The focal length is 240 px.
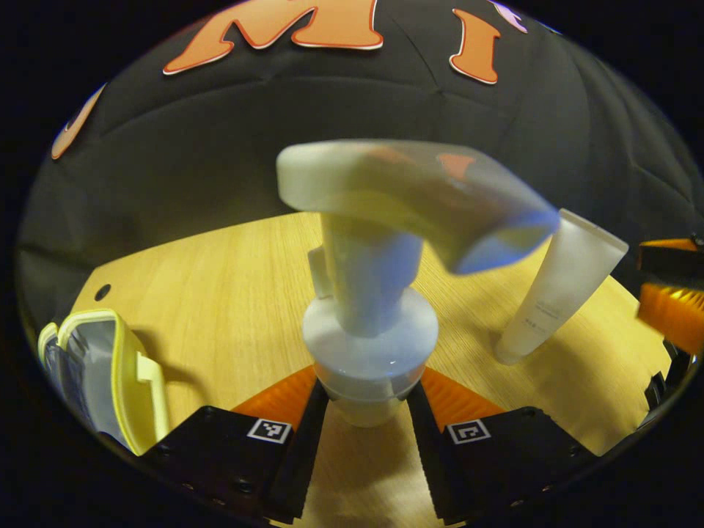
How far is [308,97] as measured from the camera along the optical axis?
0.918 feet

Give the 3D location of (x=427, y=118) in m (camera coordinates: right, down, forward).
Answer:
(0.133, -0.308, 0.340)

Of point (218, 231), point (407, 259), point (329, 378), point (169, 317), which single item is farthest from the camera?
point (218, 231)

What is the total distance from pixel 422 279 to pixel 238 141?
37.7 cm

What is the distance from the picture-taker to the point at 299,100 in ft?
0.924

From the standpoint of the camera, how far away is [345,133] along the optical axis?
34.3 cm

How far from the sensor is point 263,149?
0.324 meters

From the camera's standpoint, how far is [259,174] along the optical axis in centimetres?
35.3

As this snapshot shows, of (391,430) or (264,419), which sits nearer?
(264,419)

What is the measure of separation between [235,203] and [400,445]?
1.500ft

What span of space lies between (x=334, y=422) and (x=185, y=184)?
1.499 feet

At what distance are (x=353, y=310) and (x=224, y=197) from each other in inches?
15.75

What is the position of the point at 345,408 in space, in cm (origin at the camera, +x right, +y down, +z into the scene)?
(-0.6, 9.4, 11.1)

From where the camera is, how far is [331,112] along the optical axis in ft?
1.015

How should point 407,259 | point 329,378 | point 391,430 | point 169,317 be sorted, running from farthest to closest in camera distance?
point 169,317 → point 391,430 → point 329,378 → point 407,259

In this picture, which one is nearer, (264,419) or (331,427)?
(264,419)

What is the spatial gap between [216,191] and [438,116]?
0.433m

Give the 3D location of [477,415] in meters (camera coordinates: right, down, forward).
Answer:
(0.052, 0.073, 0.068)

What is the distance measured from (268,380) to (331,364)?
16.3cm

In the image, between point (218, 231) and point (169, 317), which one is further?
point (218, 231)

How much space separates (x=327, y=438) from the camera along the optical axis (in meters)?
0.146

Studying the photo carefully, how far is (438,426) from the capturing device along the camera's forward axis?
0.067m

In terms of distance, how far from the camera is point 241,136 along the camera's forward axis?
11.77 inches
